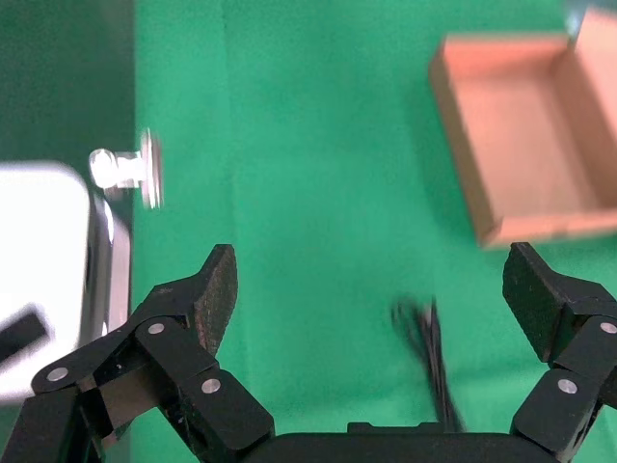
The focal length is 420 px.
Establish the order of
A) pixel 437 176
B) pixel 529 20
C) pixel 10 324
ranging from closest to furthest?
pixel 10 324, pixel 437 176, pixel 529 20

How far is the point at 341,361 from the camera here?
0.373 metres

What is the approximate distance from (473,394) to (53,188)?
43.1cm

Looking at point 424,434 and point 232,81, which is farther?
point 232,81

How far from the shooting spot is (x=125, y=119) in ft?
1.454

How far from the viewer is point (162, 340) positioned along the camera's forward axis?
97 mm

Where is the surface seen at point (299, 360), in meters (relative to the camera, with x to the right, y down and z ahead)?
(-0.007, 0.113, 0.371)

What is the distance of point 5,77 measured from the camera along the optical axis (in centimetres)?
45.0

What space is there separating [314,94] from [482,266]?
0.852 ft

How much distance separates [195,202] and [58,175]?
0.420 feet

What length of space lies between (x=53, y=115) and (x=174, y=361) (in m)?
0.438

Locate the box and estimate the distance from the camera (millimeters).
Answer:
(532, 136), 465 millimeters

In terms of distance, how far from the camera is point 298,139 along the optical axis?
0.449m

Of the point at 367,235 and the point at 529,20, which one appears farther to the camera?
the point at 529,20

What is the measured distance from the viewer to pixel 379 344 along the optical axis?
37.9cm

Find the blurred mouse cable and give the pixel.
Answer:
[427,339]

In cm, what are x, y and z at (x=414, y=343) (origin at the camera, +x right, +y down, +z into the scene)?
(9.8, 10.4, 38.2)

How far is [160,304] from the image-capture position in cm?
11.2

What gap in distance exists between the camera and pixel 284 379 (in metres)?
0.365
